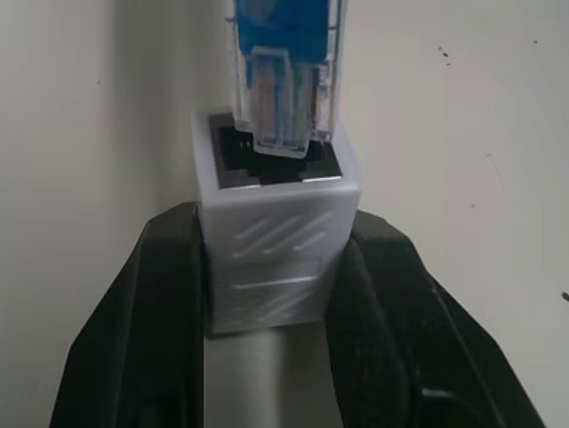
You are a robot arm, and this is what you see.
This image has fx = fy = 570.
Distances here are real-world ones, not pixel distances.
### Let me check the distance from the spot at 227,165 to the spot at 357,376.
Approximately 3.2 centimetres

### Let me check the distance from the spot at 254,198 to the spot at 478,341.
Approximately 3.1 centimetres

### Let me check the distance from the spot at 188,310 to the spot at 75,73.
Approximately 6.8 centimetres

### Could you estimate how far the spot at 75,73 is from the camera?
Approximately 11.2 centimetres

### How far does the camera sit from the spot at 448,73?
Approximately 12.5 centimetres

